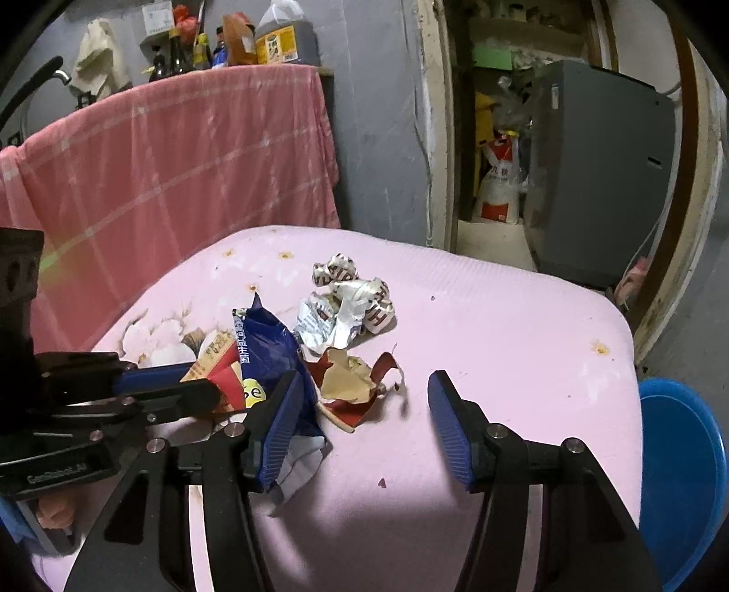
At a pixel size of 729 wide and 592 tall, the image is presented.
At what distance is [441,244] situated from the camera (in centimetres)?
68.5

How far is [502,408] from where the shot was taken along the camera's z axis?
122 millimetres

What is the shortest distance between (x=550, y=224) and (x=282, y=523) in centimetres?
106.8

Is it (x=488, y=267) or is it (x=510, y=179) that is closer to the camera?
(x=488, y=267)

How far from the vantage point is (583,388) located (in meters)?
0.117

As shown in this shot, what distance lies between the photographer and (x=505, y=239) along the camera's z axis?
47.75 inches

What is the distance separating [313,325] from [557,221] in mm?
983

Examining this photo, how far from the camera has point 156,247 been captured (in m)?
0.278

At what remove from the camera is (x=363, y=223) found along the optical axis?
2.366ft

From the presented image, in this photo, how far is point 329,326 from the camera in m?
0.184

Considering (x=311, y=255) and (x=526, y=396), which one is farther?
(x=311, y=255)

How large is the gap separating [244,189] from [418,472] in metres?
0.428

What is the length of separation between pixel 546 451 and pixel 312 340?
0.482 ft

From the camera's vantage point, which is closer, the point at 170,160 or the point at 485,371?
the point at 485,371

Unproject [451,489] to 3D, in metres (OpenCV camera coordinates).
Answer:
(0.038, 0.079, 0.096)

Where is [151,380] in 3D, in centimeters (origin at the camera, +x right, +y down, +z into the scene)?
(-11.2, 4.0, 11.4)

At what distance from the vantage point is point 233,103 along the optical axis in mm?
299

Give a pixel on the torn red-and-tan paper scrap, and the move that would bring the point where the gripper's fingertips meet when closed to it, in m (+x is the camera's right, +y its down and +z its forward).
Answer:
(351, 378), offset (-0.006, -0.005, -0.012)
